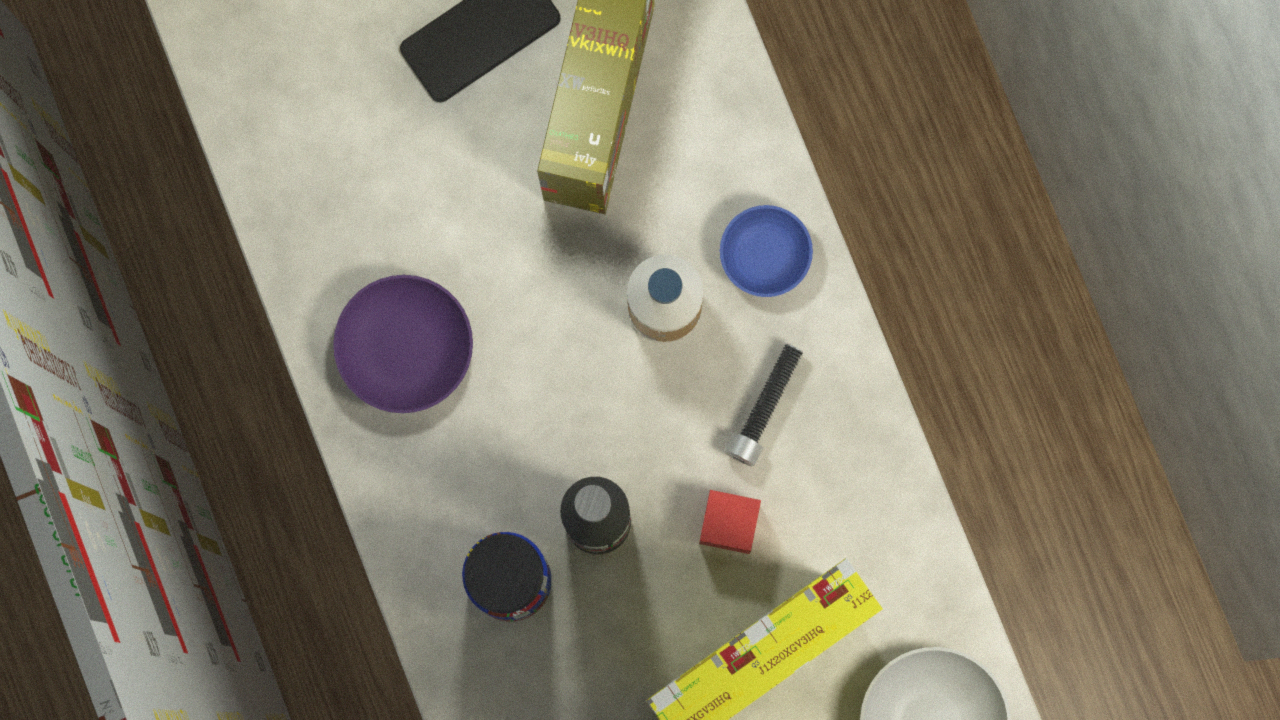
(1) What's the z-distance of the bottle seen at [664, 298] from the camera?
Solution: 2.63 metres.
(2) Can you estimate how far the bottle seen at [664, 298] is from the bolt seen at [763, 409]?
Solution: 0.17 metres.
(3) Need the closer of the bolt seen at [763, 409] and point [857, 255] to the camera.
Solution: The bolt seen at [763, 409].
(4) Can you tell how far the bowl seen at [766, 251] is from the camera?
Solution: 2.78 metres.
